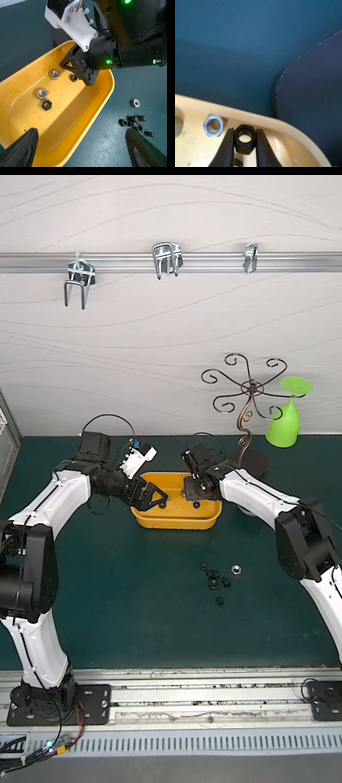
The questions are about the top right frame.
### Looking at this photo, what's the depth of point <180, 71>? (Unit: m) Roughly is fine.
0.12 m

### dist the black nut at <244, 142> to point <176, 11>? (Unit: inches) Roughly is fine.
8 in

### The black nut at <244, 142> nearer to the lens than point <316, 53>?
yes

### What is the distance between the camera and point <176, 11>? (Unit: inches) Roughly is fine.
5 in

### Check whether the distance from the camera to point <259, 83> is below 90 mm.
no

